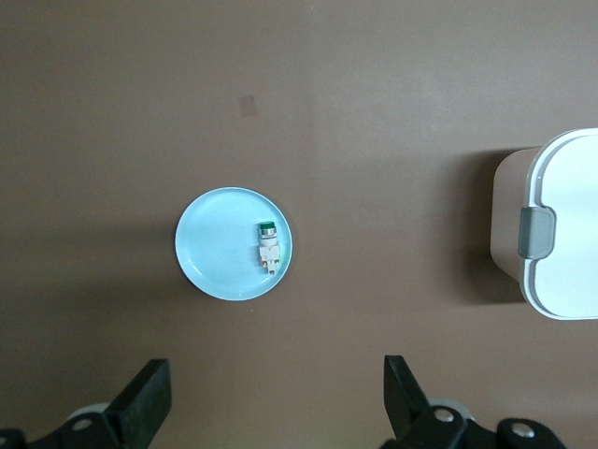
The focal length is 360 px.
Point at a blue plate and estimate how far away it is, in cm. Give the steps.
Pixel: (217, 245)
Opposite edges: (192, 202), (274, 284)
Size in pixels = √((274 - 192)² + (284 - 202)²) = 116 px
Actual size ≈ 18.3 cm
Distance from the camera = focal length · actual size / size in pixels = 360 · 18.3 / 116 = 56.8 cm
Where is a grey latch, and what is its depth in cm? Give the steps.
Pixel: (538, 220)
Opposite edges: (535, 258), (538, 207)
Size in pixels = √((538 - 535)² + (258 - 207)²) = 51 px
Actual size ≈ 6.3 cm
Distance from the camera = focal length · actual size / size in pixels = 360 · 6.3 / 51 = 44.5 cm
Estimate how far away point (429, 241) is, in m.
0.593
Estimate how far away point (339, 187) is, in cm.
57.4
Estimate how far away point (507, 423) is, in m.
0.101
